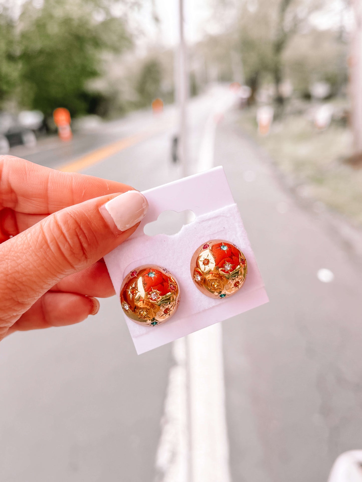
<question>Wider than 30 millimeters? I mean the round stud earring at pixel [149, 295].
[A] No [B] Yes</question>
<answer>A</answer>
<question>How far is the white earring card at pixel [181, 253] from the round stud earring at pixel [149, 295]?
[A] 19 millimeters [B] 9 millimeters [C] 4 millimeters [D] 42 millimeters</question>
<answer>A</answer>
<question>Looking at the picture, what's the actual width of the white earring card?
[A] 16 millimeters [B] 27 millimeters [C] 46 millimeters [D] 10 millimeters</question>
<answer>C</answer>
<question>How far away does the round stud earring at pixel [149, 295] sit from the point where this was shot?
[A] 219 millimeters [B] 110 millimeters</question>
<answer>B</answer>
